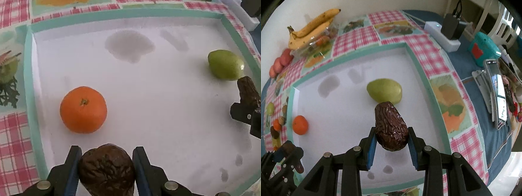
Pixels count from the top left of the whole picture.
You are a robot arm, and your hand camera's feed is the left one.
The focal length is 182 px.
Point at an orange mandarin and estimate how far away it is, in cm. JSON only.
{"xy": [83, 109], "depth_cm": 13.6}
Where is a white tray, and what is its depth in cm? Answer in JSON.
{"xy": [161, 84], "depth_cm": 18.7}
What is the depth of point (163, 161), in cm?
15.7
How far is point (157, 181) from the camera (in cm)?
7.7
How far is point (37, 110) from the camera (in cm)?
15.6
